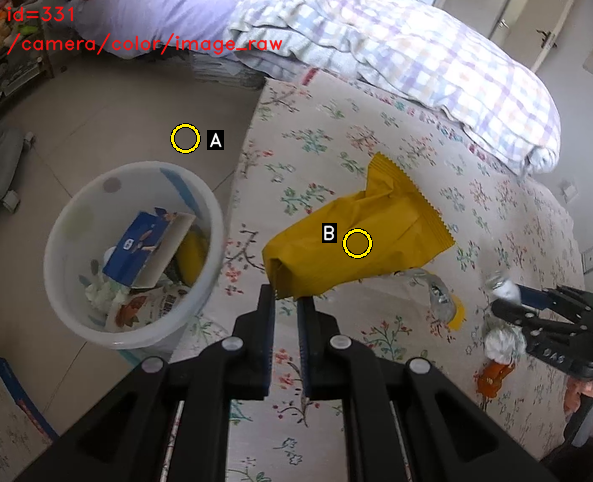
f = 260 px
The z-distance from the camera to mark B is 113 mm.
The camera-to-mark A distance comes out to 645 mm.
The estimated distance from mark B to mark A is 695 mm.
